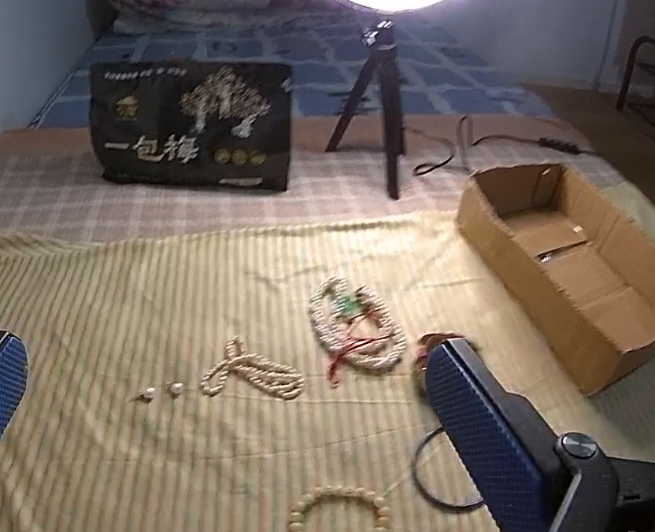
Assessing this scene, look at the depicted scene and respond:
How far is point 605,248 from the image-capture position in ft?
1.639

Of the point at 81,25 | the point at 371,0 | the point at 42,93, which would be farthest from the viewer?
the point at 81,25

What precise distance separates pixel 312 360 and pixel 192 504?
0.486ft

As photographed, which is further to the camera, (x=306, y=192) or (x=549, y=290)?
(x=306, y=192)

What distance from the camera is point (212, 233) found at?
484 mm

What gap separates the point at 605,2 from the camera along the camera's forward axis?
1752mm

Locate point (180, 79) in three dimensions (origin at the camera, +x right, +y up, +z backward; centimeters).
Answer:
(-15.7, 20.4, -48.5)

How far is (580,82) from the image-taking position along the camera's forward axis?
202.0 cm

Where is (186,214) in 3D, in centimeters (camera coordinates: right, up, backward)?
(-15.1, 5.5, -50.5)

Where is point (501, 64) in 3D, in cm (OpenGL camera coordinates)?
(80.3, 83.4, -190.6)

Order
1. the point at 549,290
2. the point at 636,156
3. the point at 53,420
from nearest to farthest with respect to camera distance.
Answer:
the point at 53,420 → the point at 549,290 → the point at 636,156

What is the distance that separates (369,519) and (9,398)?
26.3cm

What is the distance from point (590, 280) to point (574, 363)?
0.459 feet

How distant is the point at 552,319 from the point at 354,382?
0.599 feet

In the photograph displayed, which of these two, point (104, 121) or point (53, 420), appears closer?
point (53, 420)

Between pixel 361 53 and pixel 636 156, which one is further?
pixel 636 156

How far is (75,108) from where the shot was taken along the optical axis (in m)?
0.734

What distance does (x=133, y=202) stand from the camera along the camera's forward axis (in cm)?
51.0

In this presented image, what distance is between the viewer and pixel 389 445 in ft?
1.091

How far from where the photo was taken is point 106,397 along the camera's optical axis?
1.071 ft

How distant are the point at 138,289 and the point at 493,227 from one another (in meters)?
0.336

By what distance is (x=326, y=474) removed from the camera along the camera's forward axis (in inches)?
12.30

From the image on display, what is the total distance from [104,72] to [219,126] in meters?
0.149
